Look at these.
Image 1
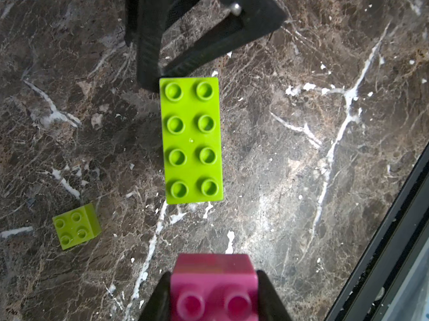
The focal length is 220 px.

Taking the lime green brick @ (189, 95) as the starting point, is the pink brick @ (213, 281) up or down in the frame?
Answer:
down
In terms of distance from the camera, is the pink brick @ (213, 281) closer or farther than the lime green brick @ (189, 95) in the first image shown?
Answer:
closer
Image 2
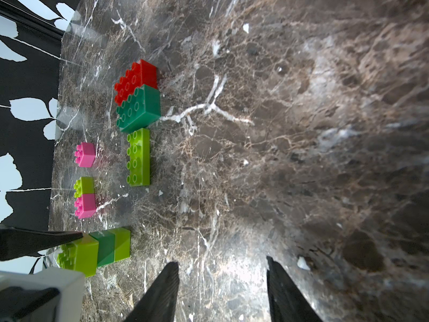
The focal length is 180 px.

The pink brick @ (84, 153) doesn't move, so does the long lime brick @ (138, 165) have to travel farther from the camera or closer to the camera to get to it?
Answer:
farther
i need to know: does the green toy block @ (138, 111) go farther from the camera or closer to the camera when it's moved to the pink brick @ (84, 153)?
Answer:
farther
